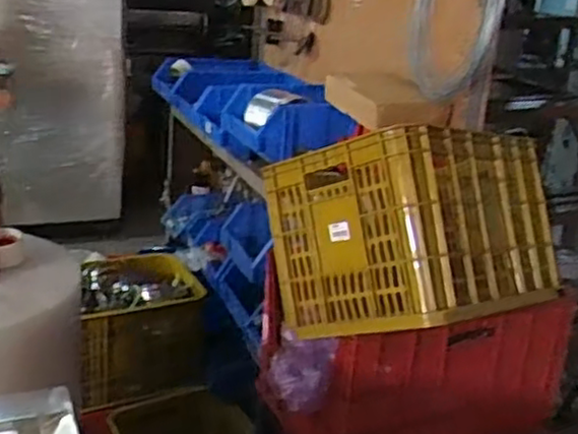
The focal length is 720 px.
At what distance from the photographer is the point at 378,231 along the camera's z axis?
48.27 inches

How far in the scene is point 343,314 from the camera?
4.287 ft

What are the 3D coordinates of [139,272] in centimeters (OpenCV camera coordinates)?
(-50.5, 18.8, 246.0)

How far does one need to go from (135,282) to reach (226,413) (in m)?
0.557

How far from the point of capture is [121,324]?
2.208 m

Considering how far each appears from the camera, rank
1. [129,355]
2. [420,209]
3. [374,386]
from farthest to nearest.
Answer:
[129,355]
[374,386]
[420,209]

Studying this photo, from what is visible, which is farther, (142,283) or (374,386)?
(142,283)

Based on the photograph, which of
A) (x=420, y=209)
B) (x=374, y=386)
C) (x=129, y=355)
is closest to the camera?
(x=420, y=209)

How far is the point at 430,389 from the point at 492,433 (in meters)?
0.199

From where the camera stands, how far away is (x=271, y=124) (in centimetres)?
192.5

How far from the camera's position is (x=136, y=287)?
7.880ft

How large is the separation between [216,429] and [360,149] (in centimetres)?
125.0

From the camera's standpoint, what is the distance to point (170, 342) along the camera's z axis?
7.300 ft

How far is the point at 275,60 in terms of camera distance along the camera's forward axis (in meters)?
2.811

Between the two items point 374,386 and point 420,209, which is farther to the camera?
point 374,386

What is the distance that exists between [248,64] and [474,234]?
1.814 metres

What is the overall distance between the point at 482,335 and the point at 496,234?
228 mm

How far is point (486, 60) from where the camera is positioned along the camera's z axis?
1607mm

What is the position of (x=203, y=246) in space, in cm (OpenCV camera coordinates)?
(-30.3, 10.4, 258.0)

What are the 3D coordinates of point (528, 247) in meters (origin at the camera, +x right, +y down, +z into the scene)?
(0.466, 0.059, 1.407)

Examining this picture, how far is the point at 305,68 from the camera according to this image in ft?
8.651

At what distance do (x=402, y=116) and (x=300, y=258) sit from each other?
2.347 feet

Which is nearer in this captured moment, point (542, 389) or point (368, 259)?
point (368, 259)
